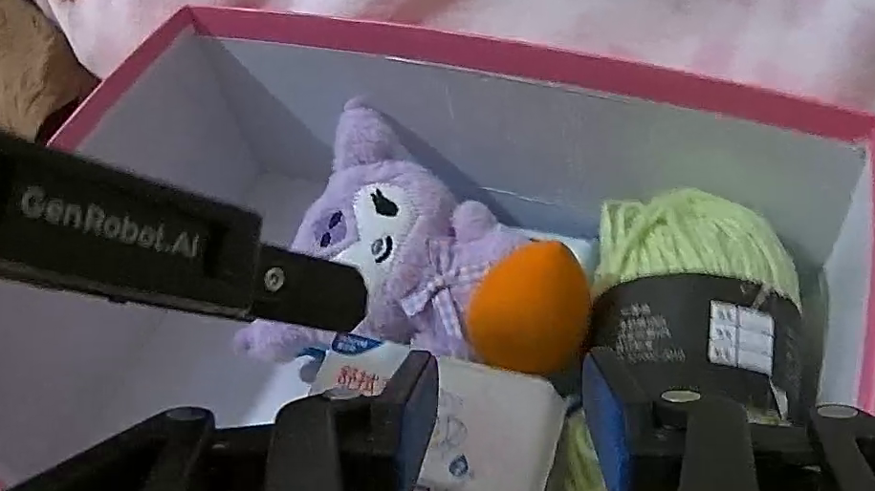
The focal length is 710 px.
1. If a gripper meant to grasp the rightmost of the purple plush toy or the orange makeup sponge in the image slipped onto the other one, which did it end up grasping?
the purple plush toy
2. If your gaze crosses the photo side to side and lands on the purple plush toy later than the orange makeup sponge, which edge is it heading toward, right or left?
left
